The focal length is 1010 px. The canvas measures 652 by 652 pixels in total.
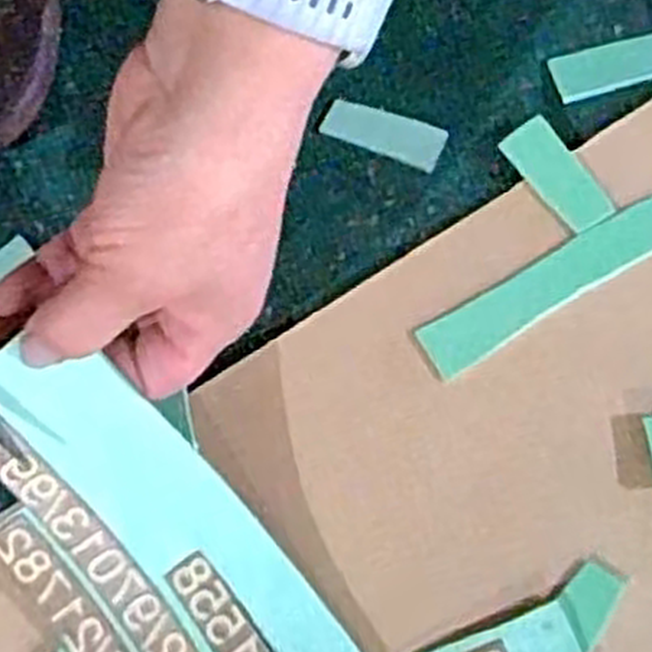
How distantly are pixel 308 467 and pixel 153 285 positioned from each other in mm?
116

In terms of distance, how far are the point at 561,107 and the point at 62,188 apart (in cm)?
20.6

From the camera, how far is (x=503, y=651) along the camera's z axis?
0.339 metres

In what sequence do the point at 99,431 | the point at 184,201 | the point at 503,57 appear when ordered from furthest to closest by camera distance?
the point at 503,57, the point at 99,431, the point at 184,201

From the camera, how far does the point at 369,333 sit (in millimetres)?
376

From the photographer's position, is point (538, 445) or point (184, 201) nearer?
point (184, 201)

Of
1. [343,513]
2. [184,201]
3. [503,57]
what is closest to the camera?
[184,201]

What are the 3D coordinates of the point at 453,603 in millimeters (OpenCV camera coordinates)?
(42, 91, 349)

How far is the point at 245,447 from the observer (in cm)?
36.6

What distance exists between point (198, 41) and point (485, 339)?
0.164m

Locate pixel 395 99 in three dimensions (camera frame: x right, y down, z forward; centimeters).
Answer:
(2.9, -9.3, 40.5)

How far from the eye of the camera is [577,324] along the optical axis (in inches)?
14.62

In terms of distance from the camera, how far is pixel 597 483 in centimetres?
35.7

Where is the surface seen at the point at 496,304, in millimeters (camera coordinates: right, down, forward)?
(63, -9, 373)

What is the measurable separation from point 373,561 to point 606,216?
0.153m

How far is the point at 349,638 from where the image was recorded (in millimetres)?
344

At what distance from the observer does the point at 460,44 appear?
406 millimetres

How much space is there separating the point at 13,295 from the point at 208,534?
10.0cm

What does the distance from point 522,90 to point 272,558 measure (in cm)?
20.8

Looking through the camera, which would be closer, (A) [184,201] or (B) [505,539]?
(A) [184,201]

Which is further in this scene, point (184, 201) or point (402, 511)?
point (402, 511)

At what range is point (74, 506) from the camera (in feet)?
1.106

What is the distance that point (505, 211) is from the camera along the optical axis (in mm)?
385
